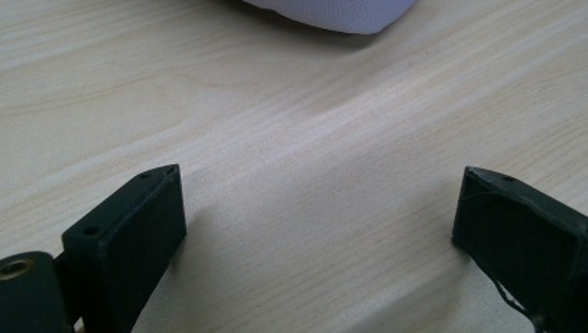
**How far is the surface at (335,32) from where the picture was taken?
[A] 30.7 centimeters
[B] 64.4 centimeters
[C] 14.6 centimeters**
[C] 14.6 centimeters

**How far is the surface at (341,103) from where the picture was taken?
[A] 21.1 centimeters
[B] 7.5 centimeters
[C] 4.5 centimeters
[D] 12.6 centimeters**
[D] 12.6 centimeters

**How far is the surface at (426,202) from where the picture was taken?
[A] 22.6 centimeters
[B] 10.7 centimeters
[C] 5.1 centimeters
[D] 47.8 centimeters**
[B] 10.7 centimeters

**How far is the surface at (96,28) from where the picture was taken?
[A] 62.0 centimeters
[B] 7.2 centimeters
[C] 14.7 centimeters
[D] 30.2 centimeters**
[C] 14.7 centimeters

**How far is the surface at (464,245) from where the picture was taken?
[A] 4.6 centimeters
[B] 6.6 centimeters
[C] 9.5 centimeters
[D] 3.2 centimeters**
[C] 9.5 centimeters

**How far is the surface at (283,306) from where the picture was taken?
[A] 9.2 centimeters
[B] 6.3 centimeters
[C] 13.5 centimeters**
[A] 9.2 centimeters

